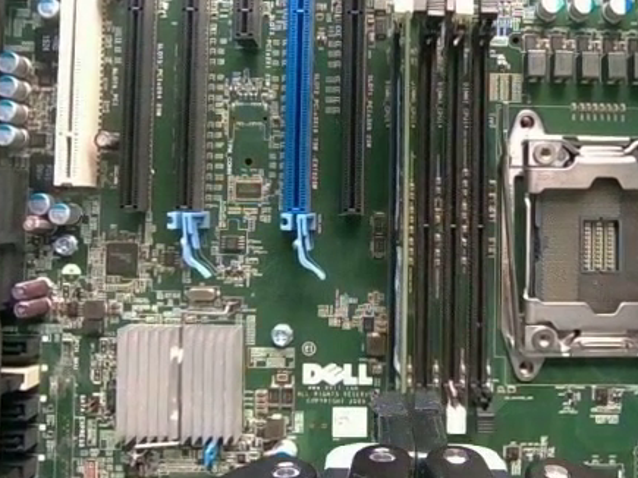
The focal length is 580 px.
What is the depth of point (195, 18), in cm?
21.5
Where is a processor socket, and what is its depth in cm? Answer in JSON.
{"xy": [600, 241], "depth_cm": 22.2}
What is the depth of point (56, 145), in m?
0.206
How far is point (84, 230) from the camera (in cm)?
22.0
